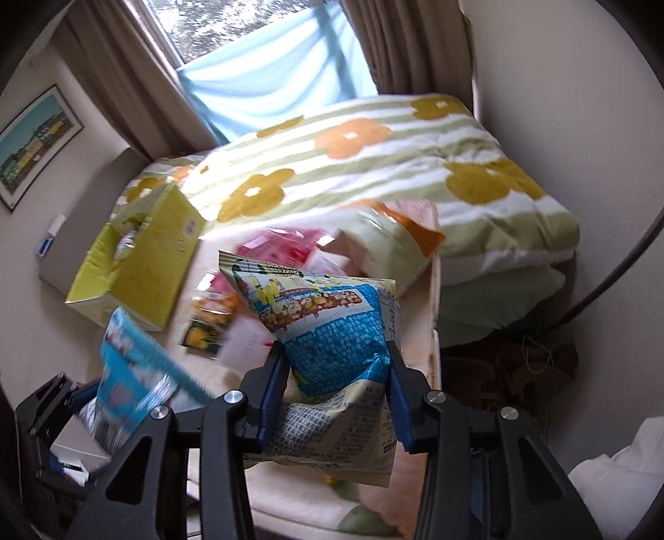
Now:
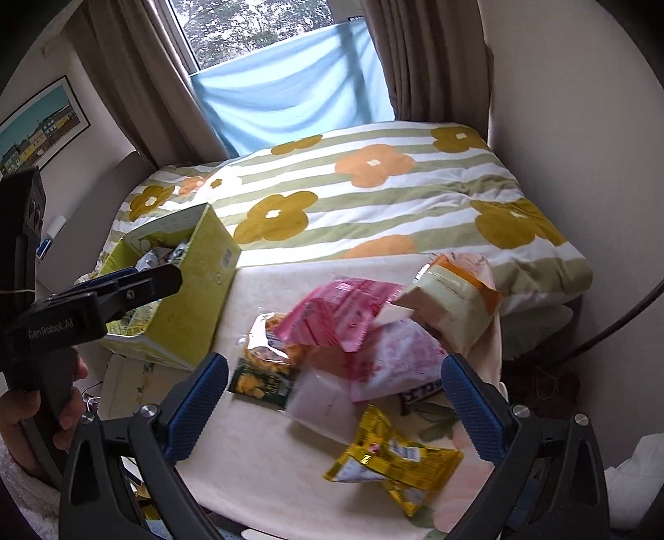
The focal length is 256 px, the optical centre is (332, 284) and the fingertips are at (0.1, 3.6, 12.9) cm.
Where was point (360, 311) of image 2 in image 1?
[276, 254]
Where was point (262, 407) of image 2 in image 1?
[206, 359]
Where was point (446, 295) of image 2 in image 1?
[367, 233]
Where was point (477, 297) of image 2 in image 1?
[404, 236]
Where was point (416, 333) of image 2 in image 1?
[325, 271]
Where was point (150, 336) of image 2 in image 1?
[115, 294]
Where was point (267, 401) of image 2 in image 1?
[208, 351]
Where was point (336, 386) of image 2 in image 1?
[258, 331]
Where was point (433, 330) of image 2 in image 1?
[361, 274]
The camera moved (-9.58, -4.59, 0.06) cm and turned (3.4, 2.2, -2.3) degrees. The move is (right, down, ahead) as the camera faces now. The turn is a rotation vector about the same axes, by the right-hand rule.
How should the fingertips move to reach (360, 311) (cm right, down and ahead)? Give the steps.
Match in image 1: (276, 254)
Lens distortion: small
Without the rotation = (276, 254) rotated by (-3.4, -2.2, 2.3) degrees = (267, 267)
Parallax in x = 267 - 360 = -93 px
Pixels from centre = 267 - 332 = -65 px
Depth = (focal length * move right - pixels from centre * move ahead) / parallax = (256 * (-9.58) - (-65) * 0.06) / (-93) = (-2452.48 - (-3.9)) / (-93) = -2448.58 / (-93) = 26.3 cm
Right of the camera = (x - centre x) * depth / focal length = (360 - 332) * 26.3 / 256 = 2.9 cm
Down from the camera = (y - centre y) * depth / focal length = (311 - 284) * 26.3 / 256 = 2.8 cm
Offset = (right, down, depth) - fingertips = (2.9, 2.8, 26.3) - (0.1, 3.6, 12.9) = (2.8, -0.8, 13.4) cm
Between the fingers? no
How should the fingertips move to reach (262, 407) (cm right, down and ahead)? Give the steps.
Match in image 1: (206, 359)
Lens distortion: too large to triangulate
Estimated depth ≈ 28.9 cm
Right of the camera ≈ -8.9 cm
Down from the camera ≈ 15.7 cm
Offset = (right, down, depth) - fingertips = (-8.9, 15.7, 28.9) - (0.1, 3.6, 12.9) = (-9.0, 12.1, 16.0) cm
Between the fingers? no
